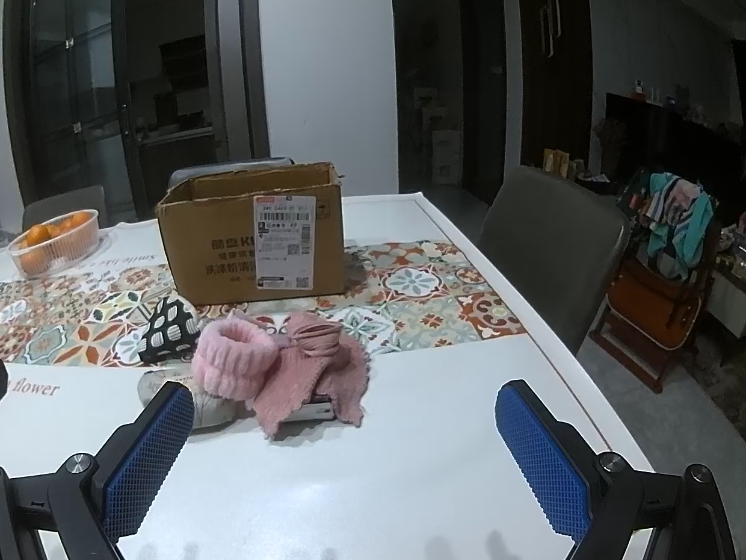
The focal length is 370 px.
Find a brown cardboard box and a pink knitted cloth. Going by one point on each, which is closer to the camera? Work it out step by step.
Brown cardboard box: at (206, 217), depth ~ 42.7 cm
Pink knitted cloth: at (236, 353), depth ~ 29.3 cm
Depths: 29.3 < 42.7
Answer: pink knitted cloth
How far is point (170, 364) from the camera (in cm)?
37.9
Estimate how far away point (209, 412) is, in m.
0.290
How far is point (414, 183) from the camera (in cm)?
367.8
